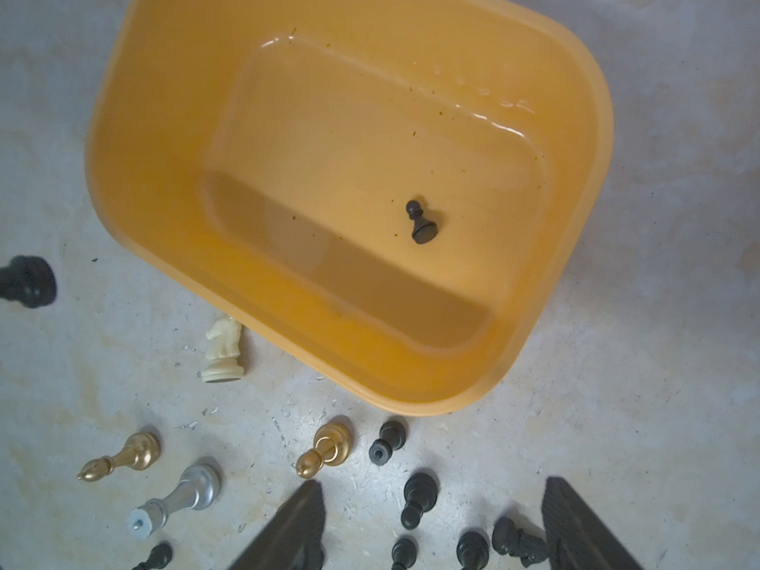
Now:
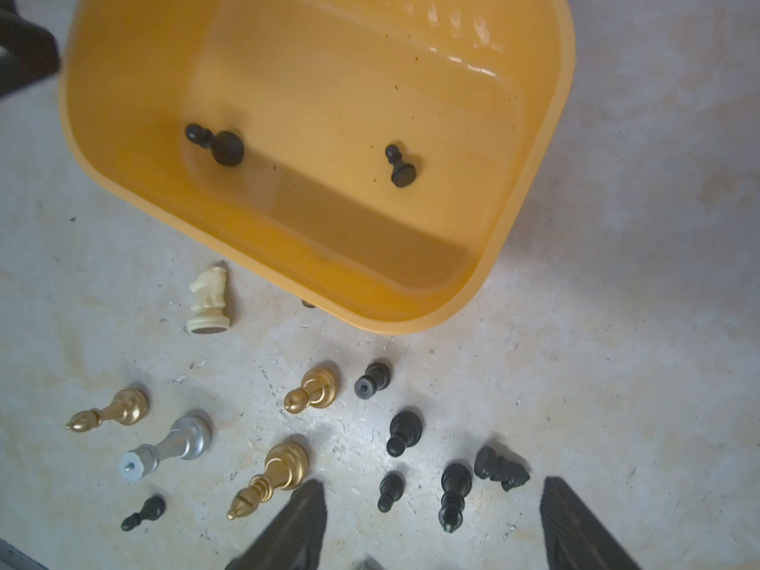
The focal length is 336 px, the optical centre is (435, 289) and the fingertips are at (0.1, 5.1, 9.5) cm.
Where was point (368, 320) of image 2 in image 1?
[387, 400]
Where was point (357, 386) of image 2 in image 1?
[371, 451]
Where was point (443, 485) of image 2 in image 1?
[458, 556]
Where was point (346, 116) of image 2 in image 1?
[367, 169]
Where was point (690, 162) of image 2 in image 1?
[728, 229]
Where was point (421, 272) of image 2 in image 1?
[441, 332]
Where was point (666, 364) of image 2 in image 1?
[700, 440]
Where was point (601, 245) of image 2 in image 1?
[631, 311]
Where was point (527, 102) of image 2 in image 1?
[554, 162]
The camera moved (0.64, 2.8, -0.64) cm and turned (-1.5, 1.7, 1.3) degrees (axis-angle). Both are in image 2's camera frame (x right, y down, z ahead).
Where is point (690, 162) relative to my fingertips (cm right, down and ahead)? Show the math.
Same point in image 1: (728, 229)
Lens distortion: small, but non-square pixels can throw off triangulation
Estimated depth ≈ 18.7 cm
Right of the camera ≈ 14.2 cm
Down from the camera ≈ -6.6 cm
From the fingertips = (right, down, depth) − fingertips = (14.2, -6.6, 18.7) − (0.1, 5.1, 9.5) = (14.1, -11.7, 9.2) cm
Between the fingers? no
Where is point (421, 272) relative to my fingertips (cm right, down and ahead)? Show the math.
Same point in image 1: (441, 332)
Lens distortion: small, but non-square pixels can throw off triangulation
Estimated depth ≈ 21.1 cm
Right of the camera = (x − centre x) × depth / focal length = (421 − 435) × 21.1 / 336 = -0.9 cm
Down from the camera = (y − centre y) × depth / focal length = (272 − 289) × 21.1 / 336 = -1.1 cm
From the fingertips = (right, down, depth) − fingertips = (-0.9, -1.1, 21.1) − (0.1, 5.1, 9.5) = (-1.0, -6.2, 11.6) cm
Between the fingers? no
